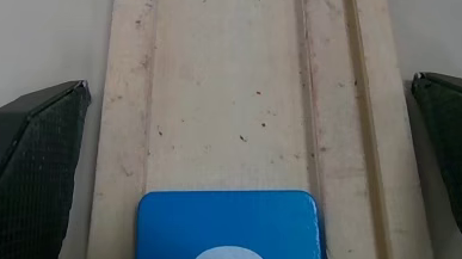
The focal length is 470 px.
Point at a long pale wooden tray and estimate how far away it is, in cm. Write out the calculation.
Position in the image: (254, 76)
Edge pixels: (105, 93), (402, 93)
Apparent size = 402 − 105 = 297 px
Actual size ≈ 6.2 cm
Depth = focal length × actual size ÷ apparent size = 470 × 6.2 ÷ 297 = 9.8 cm
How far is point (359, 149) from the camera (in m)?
0.094
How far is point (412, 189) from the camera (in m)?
0.090
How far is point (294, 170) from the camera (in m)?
0.094
